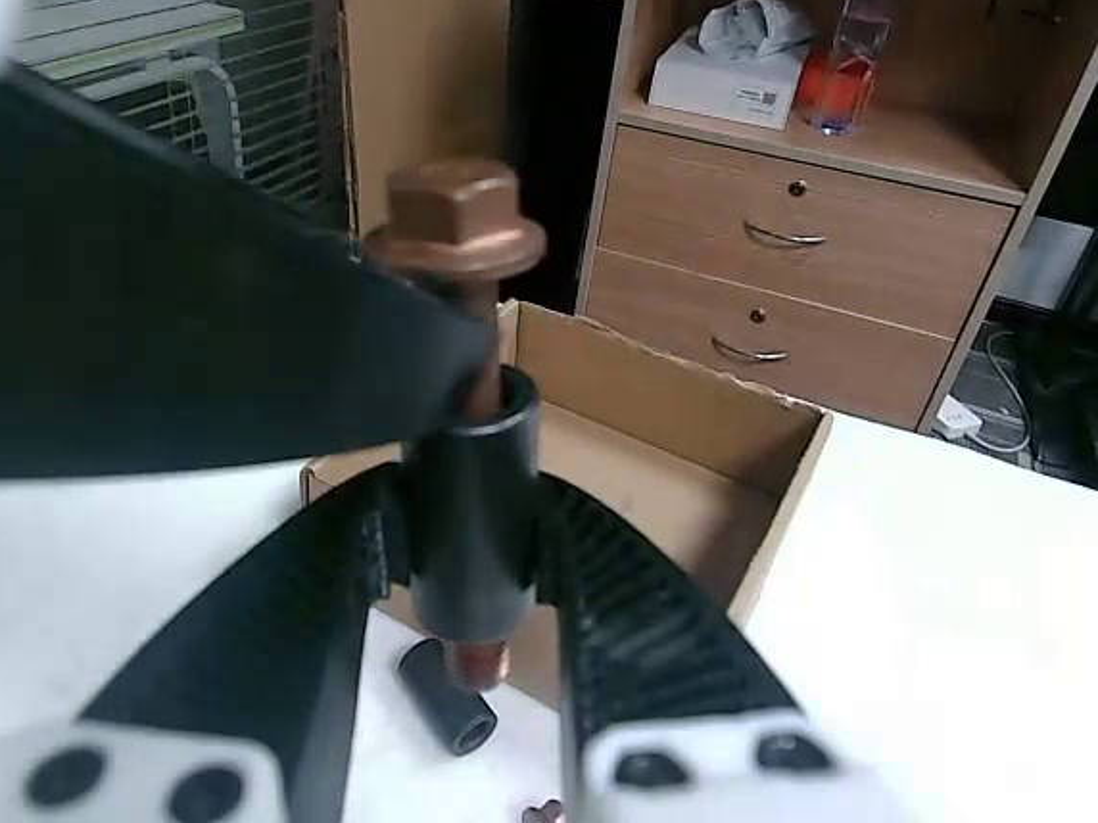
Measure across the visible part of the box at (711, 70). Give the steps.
Real size ≈ 17.8 cm
Edges: (659, 61), (795, 87)
Size in pixels = √((795 − 659)² + (87 − 61)²) = 138 px
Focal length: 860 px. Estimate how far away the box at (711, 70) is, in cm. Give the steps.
Depth = focal length × real size ÷ size in pixels = 860 × 17.8 ÷ 138 = 110.9 cm
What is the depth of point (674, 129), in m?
1.136
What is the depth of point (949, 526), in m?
0.386
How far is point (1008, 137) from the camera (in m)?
1.165
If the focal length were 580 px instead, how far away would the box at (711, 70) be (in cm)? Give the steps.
Depth = focal length × real size ÷ size in pixels = 580 × 17.8 ÷ 138 = 74.8 cm
